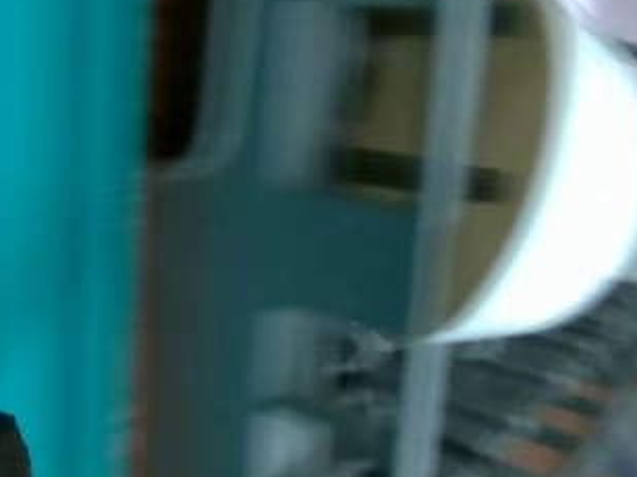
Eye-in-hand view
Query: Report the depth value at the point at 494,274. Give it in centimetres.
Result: 16.5cm.
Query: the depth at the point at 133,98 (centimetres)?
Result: 18.9cm.
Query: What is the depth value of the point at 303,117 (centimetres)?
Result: 18.6cm.
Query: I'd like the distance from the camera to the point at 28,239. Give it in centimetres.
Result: 18.3cm.
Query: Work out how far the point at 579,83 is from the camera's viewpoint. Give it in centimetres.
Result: 15.6cm.
